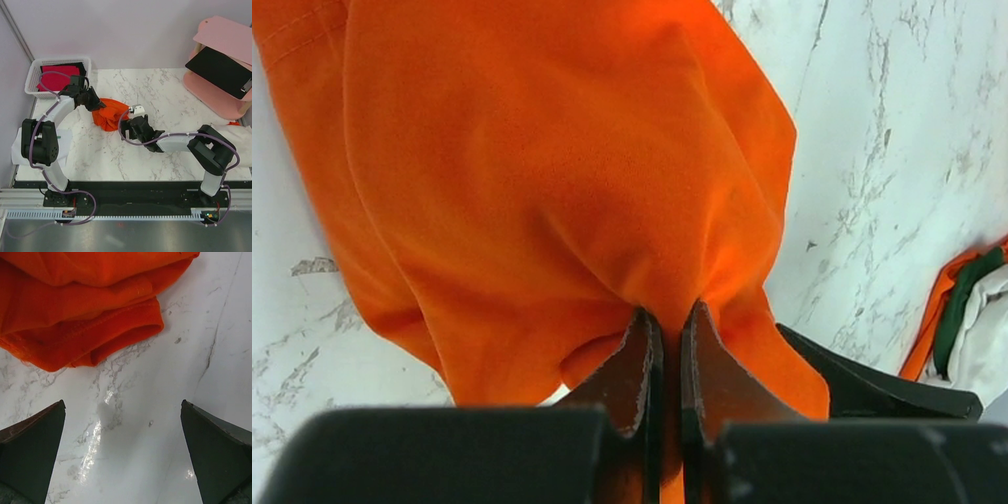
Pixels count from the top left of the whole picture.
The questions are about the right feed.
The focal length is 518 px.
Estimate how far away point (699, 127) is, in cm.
15.7
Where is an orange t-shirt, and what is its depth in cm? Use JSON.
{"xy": [554, 152], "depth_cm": 14.1}
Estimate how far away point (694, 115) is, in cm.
16.0
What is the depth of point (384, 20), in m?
0.148
